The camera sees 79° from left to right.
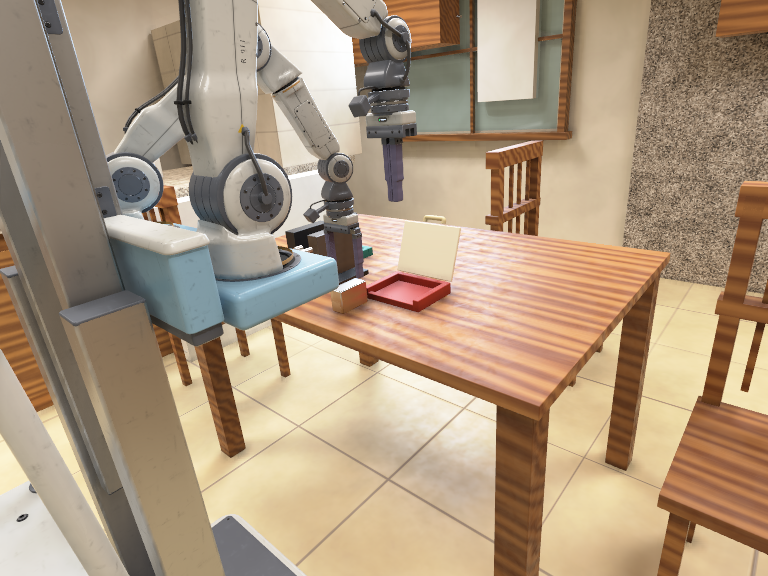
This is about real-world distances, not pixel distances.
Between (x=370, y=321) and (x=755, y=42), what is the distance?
109.10 inches

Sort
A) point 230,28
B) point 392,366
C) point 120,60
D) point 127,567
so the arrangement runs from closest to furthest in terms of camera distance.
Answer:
point 230,28 < point 127,567 < point 392,366 < point 120,60

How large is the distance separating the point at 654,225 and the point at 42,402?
3627mm

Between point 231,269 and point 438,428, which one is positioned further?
point 438,428

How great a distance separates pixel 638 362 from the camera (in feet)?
4.739

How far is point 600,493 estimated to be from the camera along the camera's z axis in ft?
4.983

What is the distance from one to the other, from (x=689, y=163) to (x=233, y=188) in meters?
3.094

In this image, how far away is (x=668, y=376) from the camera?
6.845ft

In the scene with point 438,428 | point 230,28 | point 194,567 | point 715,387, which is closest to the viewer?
point 230,28

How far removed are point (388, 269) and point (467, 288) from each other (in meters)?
0.284

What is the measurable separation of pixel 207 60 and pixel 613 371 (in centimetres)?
215.8

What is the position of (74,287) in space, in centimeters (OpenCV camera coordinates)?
(-36.9, -0.1, 55.4)

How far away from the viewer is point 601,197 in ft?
10.708

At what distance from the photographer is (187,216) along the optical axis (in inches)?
93.30

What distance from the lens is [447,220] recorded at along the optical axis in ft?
13.754

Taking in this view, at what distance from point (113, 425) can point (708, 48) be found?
3.291 meters

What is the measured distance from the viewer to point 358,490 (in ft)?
5.279

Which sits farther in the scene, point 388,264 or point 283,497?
point 283,497

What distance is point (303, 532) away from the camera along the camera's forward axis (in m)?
1.467

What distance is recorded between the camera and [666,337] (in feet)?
7.881

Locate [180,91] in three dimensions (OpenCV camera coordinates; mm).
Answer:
(-244, -235, 557)

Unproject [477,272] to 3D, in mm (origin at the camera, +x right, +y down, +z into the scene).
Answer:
(268, -44, 1332)

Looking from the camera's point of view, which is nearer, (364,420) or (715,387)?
(715,387)
